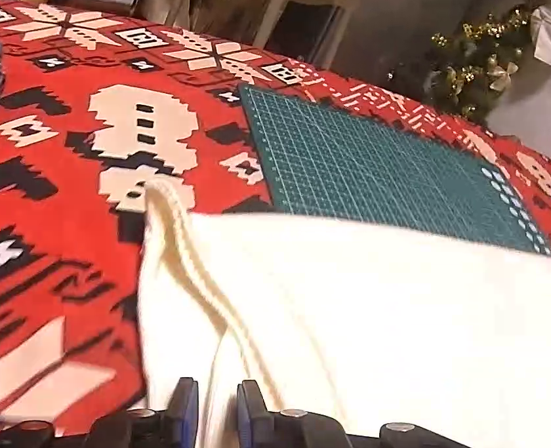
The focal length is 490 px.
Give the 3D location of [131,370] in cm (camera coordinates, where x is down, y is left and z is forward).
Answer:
(5.3, 5.2, 16.5)

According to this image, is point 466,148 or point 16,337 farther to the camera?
point 466,148

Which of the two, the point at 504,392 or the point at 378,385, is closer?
the point at 378,385

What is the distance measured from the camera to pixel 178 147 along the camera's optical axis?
0.28 m

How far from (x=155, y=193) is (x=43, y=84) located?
0.13m

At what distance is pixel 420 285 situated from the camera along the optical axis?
0.26 meters

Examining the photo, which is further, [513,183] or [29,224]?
[513,183]

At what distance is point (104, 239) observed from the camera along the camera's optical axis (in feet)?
0.67

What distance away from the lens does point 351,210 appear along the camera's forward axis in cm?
30.2

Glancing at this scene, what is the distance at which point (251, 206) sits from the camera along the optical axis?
10.49 inches

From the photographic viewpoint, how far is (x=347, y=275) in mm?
236

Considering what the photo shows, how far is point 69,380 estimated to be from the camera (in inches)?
5.94

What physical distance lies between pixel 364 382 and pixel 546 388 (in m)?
0.14

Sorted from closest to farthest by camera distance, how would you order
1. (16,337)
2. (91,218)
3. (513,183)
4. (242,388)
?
(242,388) < (16,337) < (91,218) < (513,183)

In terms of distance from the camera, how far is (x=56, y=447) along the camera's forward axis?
0.08 meters

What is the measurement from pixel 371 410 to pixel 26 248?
154 mm

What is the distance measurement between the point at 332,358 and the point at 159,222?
0.09 m

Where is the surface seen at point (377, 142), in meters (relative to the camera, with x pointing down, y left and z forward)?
(-0.068, -0.085, 0.398)

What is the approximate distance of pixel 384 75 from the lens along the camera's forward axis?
74.14 inches

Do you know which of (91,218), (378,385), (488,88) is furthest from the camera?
(488,88)

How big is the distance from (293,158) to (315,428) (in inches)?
9.46

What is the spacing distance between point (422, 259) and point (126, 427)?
217 mm

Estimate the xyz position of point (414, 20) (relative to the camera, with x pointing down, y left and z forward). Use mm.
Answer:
(-792, -546, 1722)
